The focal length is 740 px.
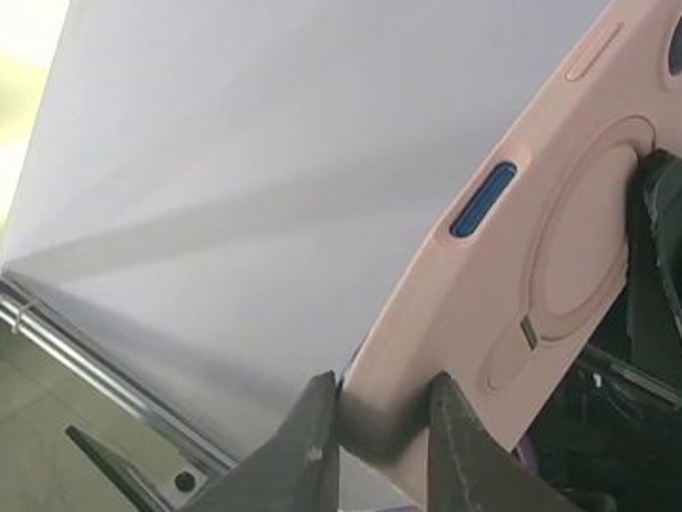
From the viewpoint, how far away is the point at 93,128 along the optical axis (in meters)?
0.806

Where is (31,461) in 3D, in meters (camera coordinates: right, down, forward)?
(-1.267, 0.845, 3.060)

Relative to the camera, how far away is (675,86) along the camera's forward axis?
0.551 feet

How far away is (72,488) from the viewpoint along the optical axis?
3.023 meters

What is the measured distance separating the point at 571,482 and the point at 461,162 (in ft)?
1.233

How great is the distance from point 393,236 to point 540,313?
21.31 inches

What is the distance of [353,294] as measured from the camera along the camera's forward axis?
2.444 feet

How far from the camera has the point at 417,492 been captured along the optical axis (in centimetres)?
14.3

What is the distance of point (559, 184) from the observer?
0.148 metres

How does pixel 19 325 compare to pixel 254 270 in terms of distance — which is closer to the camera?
pixel 254 270

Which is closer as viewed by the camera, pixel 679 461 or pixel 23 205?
pixel 679 461

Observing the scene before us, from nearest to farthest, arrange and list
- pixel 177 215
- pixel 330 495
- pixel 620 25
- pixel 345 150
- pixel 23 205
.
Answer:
pixel 330 495, pixel 620 25, pixel 345 150, pixel 177 215, pixel 23 205

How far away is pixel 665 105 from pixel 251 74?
575 mm

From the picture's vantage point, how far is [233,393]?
2.823ft

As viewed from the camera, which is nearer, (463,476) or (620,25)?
(463,476)

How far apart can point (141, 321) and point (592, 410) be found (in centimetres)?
66.6

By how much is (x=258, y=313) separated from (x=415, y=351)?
0.677 meters

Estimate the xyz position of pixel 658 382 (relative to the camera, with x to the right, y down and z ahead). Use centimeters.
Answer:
(9.9, 3.9, 22.1)

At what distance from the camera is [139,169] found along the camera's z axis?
0.800 metres

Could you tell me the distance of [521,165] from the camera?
138 mm

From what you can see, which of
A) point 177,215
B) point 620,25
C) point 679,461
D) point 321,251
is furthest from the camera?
point 177,215

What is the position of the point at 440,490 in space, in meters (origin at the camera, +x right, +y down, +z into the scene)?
(0.012, 0.028, 0.085)

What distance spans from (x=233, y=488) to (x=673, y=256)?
0.143 metres
